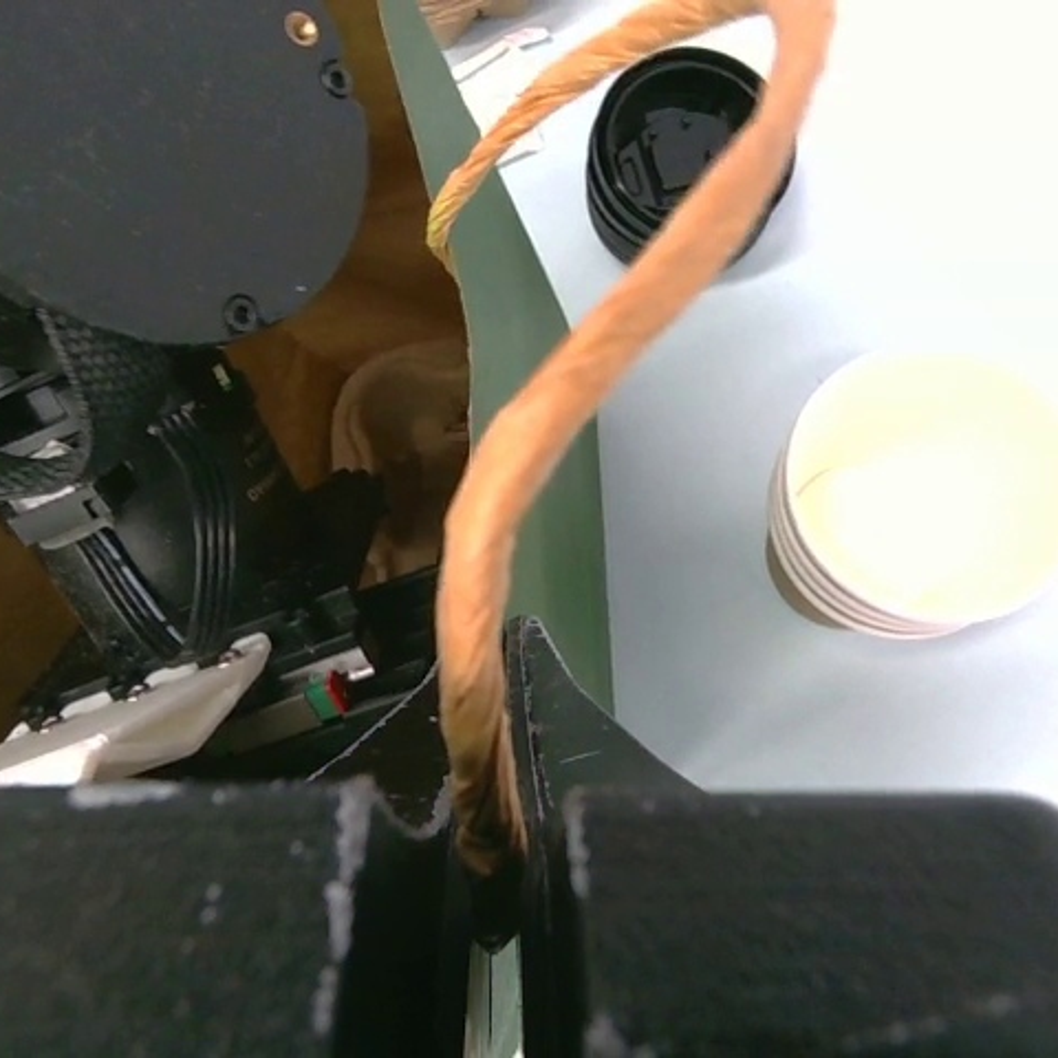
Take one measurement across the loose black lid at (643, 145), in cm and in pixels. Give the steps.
Physical size ≈ 9.1 cm
Edges: (588, 213), (722, 51)
Apparent size = sqrt((722 - 588)^2 + (213 - 51)^2) = 210 px
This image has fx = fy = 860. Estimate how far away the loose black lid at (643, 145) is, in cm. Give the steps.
Distance from the camera = focal length * physical size / apparent size = 860 * 9.1 / 210 = 37.3 cm
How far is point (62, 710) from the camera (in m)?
0.176
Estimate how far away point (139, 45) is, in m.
0.107
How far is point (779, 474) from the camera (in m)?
0.283
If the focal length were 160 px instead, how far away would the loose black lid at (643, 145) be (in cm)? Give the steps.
Distance from the camera = focal length * physical size / apparent size = 160 * 9.1 / 210 = 6.9 cm
